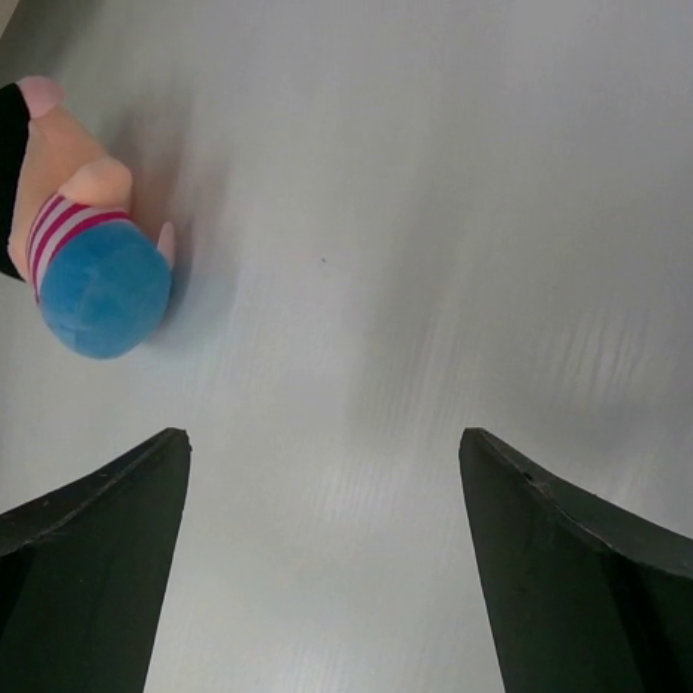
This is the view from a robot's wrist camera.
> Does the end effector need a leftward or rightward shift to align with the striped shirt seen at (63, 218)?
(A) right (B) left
(B) left
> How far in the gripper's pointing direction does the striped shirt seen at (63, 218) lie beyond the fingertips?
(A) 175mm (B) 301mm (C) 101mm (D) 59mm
(A) 175mm
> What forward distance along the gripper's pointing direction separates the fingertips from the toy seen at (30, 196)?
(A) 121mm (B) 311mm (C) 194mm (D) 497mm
(C) 194mm
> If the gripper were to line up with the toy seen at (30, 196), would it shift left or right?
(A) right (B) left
(B) left
